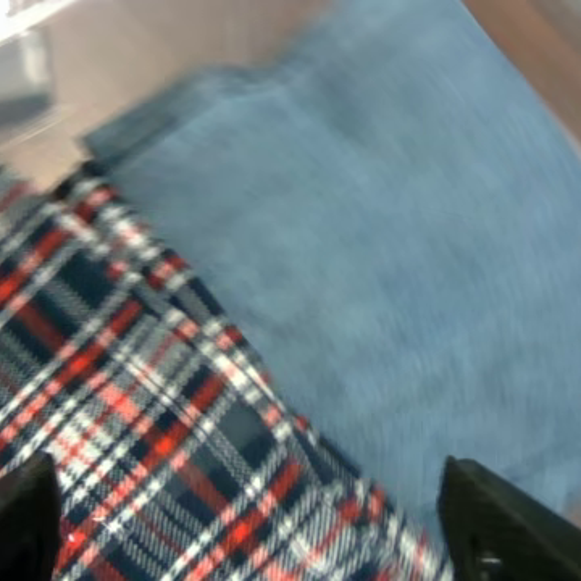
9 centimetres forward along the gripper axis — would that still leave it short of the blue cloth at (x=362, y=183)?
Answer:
yes
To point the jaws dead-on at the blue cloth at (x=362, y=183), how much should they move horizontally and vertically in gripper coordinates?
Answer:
Go 3.9 centimetres right and 2.3 centimetres up.
